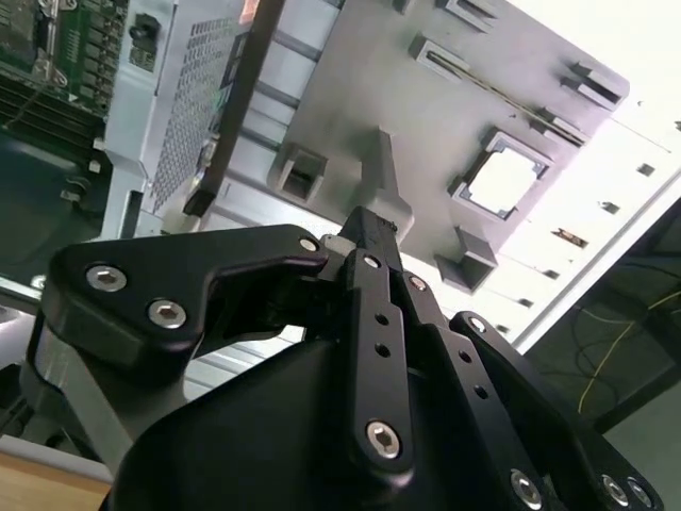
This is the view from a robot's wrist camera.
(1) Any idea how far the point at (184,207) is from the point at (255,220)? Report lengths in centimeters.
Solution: Looks like 7.8 cm.
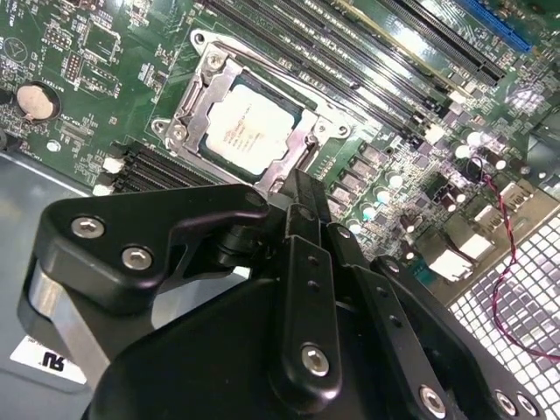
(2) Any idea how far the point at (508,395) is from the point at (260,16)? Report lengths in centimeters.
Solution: Looks like 18.4 cm.
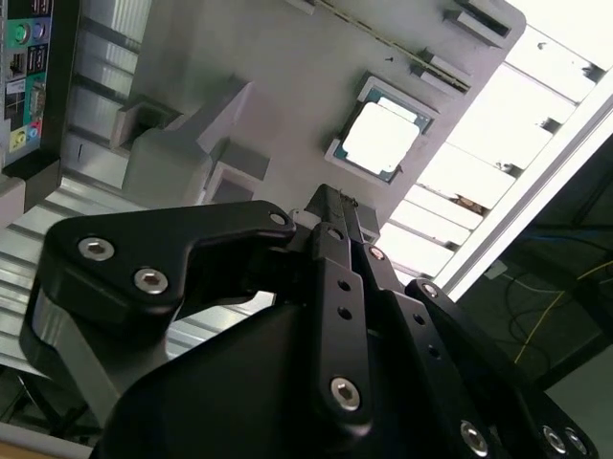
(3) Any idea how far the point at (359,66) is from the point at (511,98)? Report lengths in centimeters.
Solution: Looks like 11.2 cm.
